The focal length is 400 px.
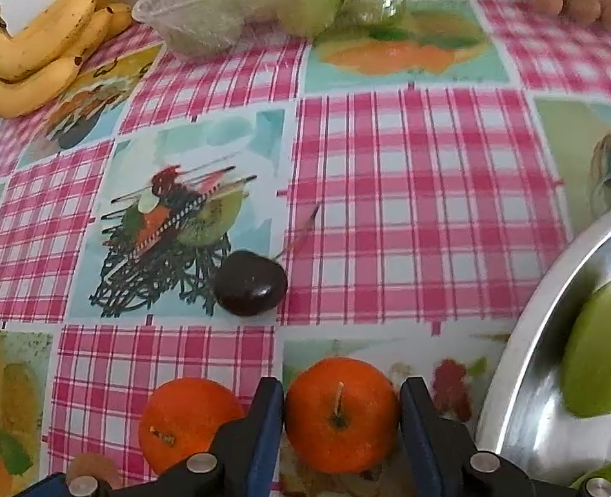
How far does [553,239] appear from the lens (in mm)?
145

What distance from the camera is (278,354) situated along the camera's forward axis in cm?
15.1

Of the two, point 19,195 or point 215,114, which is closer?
point 215,114

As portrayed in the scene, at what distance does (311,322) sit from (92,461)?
0.12m

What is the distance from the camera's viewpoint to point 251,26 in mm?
228

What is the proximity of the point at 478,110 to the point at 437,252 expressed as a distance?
0.283 ft

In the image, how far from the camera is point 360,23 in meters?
0.22

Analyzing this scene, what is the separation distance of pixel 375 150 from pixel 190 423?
14.2 centimetres

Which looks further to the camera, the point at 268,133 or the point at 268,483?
the point at 268,133

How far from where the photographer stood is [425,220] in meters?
0.16

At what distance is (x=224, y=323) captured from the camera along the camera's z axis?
0.530 feet

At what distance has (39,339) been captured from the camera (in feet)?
0.60

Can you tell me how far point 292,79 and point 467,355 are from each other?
17.9 centimetres

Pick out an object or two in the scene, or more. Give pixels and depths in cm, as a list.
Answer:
- dark cherry (251, 283): 14.7 cm
- orange (341, 425): 10.8 cm

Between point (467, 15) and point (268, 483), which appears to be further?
point (467, 15)

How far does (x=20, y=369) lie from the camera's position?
17.9cm

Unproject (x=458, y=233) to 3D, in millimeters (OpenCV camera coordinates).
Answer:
(63, -7, 156)

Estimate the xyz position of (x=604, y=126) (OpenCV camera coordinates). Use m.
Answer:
(0.158, -0.071, 0.162)
